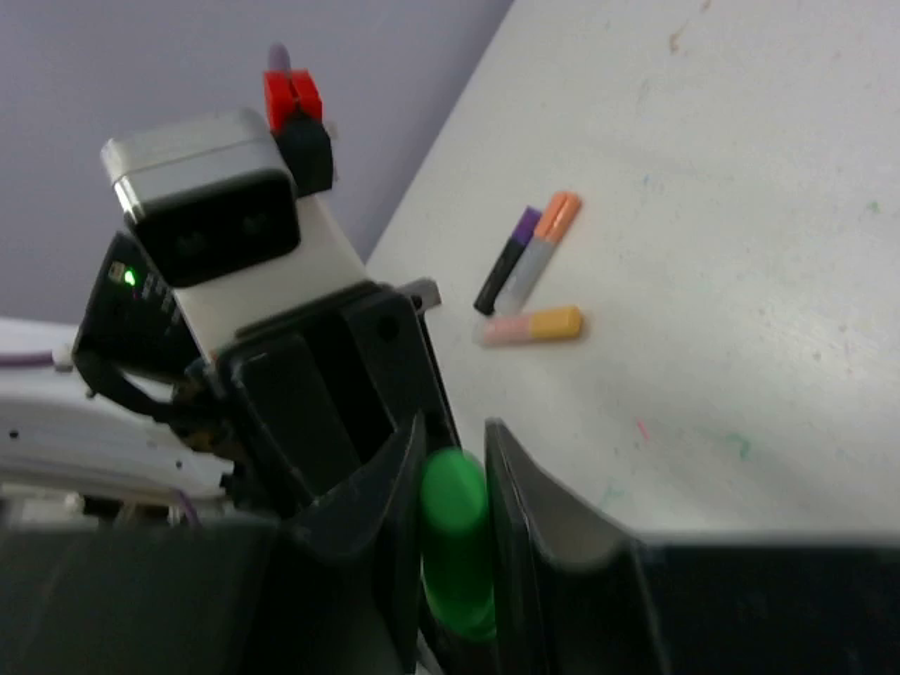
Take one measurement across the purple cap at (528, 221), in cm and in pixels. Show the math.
True size ≈ 3.4 cm
Opposite edges: (518, 242), (535, 208)
Size in pixels = √((535 − 518)² + (242 − 208)²) = 38 px
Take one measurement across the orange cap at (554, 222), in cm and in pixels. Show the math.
True size ≈ 4.4 cm
Opposite edges: (545, 240), (571, 193)
Size in pixels = √((571 − 545)² + (240 − 193)²) = 54 px
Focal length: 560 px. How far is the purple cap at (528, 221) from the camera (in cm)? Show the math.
Depth = focal length × true size / size in pixels = 560 × 3.4 / 38 = 50.1 cm
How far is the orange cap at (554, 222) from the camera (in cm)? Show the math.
Depth = focal length × true size / size in pixels = 560 × 4.4 / 54 = 45.6 cm
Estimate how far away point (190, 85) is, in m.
0.60
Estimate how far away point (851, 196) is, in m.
0.30
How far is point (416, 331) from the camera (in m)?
0.17
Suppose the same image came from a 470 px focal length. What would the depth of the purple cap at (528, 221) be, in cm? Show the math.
Depth = focal length × true size / size in pixels = 470 × 3.4 / 38 = 42.1 cm
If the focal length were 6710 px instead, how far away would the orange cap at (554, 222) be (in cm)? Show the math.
Depth = focal length × true size / size in pixels = 6710 × 4.4 / 54 = 546.7 cm
